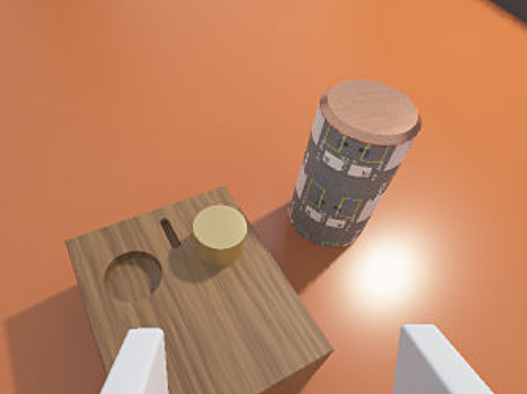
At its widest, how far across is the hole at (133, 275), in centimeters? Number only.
3.5
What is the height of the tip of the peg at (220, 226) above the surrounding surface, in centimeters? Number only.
2.0
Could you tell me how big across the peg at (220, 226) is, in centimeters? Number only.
3.3
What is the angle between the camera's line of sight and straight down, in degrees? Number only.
41
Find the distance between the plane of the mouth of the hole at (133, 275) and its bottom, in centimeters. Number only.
0.9
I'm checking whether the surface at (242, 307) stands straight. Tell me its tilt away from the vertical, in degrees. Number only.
90
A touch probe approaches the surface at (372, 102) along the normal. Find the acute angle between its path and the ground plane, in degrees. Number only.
90
